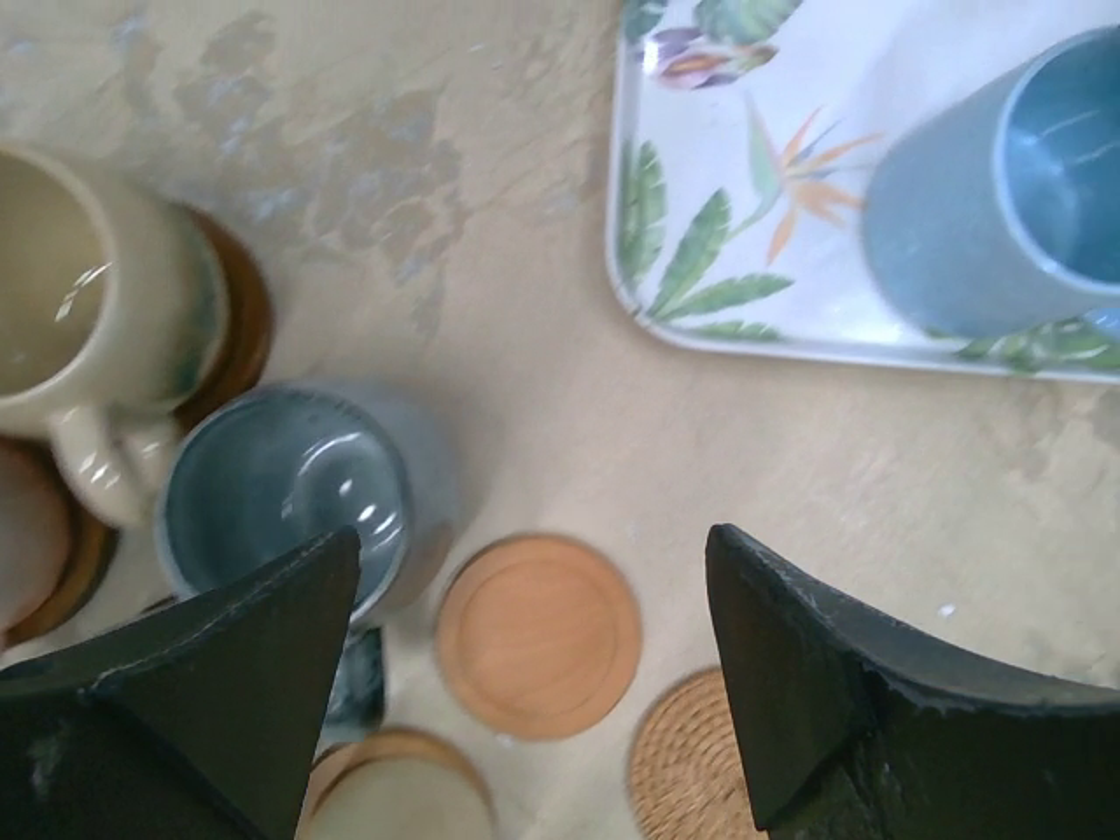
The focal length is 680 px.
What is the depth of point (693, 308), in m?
0.309
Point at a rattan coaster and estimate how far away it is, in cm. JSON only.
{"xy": [686, 770], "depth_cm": 30.1}
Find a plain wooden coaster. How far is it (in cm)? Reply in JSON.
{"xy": [538, 634], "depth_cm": 30.1}
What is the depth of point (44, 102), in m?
0.305
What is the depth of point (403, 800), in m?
0.291
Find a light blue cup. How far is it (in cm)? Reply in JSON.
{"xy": [993, 205], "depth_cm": 23.2}
